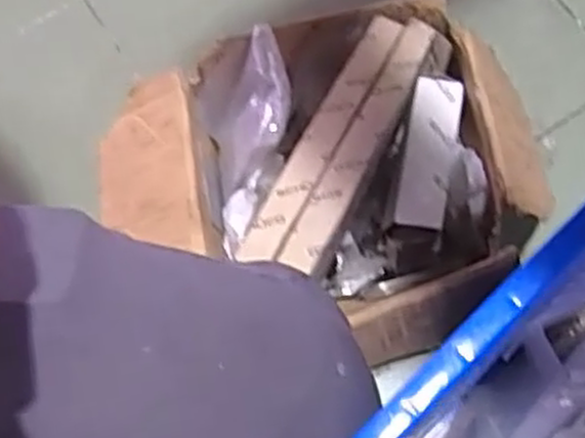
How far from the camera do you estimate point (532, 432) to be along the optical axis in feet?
1.736

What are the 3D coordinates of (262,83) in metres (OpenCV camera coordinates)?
(-0.024, -0.112, 0.674)

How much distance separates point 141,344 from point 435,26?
1.373 feet

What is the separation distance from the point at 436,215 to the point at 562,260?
242mm

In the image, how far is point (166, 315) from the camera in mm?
419

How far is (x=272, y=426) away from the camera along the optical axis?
16.94 inches

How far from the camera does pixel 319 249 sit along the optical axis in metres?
0.577

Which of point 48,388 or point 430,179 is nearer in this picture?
point 48,388

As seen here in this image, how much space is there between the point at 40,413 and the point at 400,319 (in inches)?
12.18

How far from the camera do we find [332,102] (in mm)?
650

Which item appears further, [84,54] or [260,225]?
[84,54]

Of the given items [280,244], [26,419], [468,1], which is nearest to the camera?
[26,419]

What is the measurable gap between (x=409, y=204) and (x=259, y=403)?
0.928 ft

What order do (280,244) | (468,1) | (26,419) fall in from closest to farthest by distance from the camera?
1. (26,419)
2. (280,244)
3. (468,1)

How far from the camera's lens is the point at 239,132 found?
2.205ft

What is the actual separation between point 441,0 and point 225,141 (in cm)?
22.6

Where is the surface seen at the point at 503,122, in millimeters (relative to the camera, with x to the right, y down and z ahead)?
(174, -80, 656)

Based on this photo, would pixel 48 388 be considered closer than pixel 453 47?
Yes

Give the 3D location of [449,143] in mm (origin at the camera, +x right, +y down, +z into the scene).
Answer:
(134, -64, 685)

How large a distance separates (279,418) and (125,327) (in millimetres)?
95

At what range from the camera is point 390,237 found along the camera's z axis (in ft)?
2.224

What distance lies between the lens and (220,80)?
0.719 m

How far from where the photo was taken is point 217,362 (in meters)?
0.421
